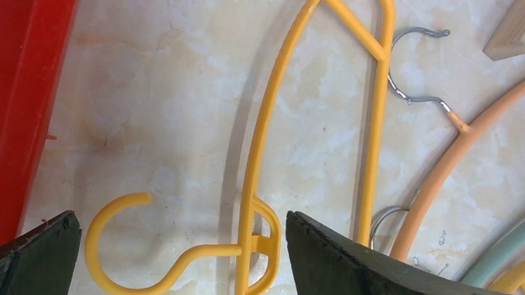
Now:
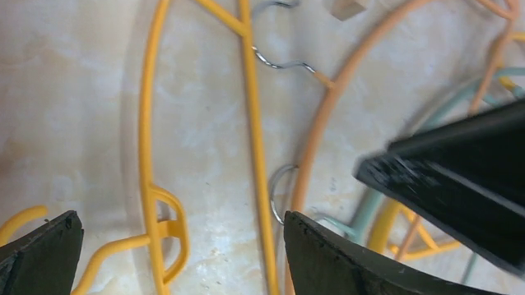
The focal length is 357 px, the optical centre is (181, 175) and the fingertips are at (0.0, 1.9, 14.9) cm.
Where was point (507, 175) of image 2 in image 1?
out of view
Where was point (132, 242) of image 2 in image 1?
[221, 250]
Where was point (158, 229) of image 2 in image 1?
[250, 242]
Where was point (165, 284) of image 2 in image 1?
out of view
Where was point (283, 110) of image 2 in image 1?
[404, 146]
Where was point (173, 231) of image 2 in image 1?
[262, 248]
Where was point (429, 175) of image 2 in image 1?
out of view
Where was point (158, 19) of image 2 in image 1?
[298, 28]
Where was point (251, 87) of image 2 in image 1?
[376, 114]
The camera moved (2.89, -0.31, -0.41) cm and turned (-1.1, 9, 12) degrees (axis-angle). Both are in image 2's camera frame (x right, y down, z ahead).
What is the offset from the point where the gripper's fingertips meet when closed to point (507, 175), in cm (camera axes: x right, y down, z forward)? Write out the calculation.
Match in image 1: out of view, so can't triangulate
Depth ≈ 14.1 cm
Right of the camera ≈ 13.1 cm
Down from the camera ≈ 0.0 cm
Offset = (right, down, depth) - fingertips = (13.1, 0.0, 14.1) - (0.0, 1.9, 14.9) = (13.1, -1.9, -0.8) cm
Between the fingers? no
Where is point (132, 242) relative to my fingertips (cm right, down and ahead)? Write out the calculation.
Match in image 1: (221, 250)
Lens distortion: small
With the camera's turn undone = (221, 250) rotated by (1.1, -9, -12) degrees = (179, 238)
Parallax in x = 179 - 132 = 47 px
Pixels from centre = 179 - 181 = -2 px
Depth = (focal length × move right - pixels from centre × move ahead) / parallax = (357 × 2.89 - (-2) × (-0.41)) / 47 = (1031.73 - 0.82) / 47 = 1030.91 / 47 = 21.9 cm
Right of the camera = (x - centre x) × depth / focal length = (132 - 181) × 21.9 / 357 = -3.0 cm
Down from the camera = (y - centre y) × depth / focal length = (242 - 175) × 21.9 / 357 = 4.1 cm
Offset = (right, down, depth) - fingertips = (-3.0, 4.1, 21.9) - (0.0, 1.9, 14.9) = (-3.0, 2.2, 7.0) cm
Between the fingers? no
